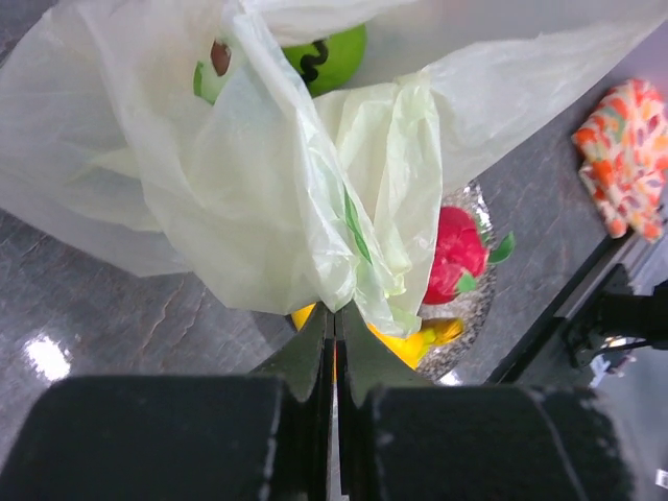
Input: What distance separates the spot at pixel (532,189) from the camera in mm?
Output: 558mm
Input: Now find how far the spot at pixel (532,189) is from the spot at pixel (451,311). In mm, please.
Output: 233mm
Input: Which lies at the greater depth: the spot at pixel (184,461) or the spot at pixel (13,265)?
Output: the spot at pixel (13,265)
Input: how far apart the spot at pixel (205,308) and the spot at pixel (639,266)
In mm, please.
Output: 730mm
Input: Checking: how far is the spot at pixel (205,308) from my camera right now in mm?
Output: 326mm
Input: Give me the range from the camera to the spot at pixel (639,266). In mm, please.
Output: 701mm
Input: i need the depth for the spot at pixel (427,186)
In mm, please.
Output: 170mm
